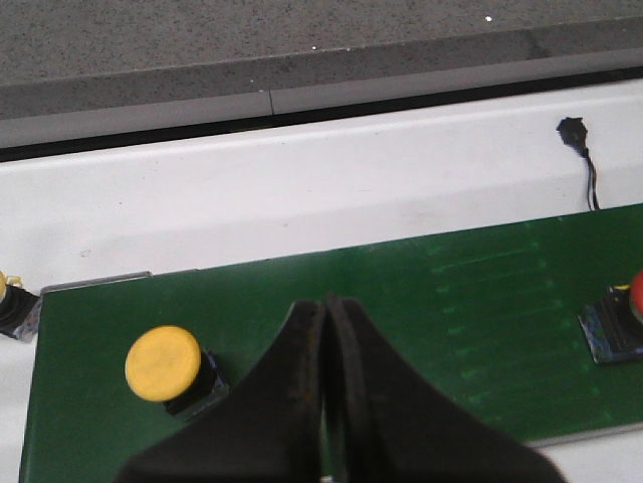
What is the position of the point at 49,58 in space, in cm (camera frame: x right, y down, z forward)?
(-23.3, -13.7, 42.4)

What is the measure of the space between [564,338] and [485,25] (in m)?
0.268

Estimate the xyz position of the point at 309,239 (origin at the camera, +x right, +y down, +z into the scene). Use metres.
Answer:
(-0.011, 0.019, 0.438)

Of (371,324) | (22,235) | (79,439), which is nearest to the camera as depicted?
(371,324)

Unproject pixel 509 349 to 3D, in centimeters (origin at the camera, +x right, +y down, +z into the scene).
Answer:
(12.1, 8.4, 32.1)

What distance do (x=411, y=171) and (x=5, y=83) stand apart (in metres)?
0.360

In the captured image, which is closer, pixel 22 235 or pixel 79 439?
pixel 79 439

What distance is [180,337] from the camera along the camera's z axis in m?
0.272

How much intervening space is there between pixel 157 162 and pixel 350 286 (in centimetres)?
25.2

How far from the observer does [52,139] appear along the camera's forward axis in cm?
48.9

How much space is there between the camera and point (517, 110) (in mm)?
507

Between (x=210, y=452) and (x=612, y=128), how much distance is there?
53.9 cm

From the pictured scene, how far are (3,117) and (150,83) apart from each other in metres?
0.139

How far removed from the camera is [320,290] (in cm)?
34.4

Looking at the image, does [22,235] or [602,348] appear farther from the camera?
[22,235]

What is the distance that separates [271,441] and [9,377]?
41.6cm

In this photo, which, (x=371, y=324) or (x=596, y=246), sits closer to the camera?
(x=371, y=324)

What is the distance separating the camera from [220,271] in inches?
13.88

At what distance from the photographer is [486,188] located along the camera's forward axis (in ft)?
1.514

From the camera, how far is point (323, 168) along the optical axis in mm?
479

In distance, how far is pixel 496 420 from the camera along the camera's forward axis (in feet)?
0.987

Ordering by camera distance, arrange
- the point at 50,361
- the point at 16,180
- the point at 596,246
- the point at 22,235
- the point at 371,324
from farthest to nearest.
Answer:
the point at 16,180 → the point at 22,235 → the point at 596,246 → the point at 50,361 → the point at 371,324

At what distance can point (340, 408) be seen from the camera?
0.095 m
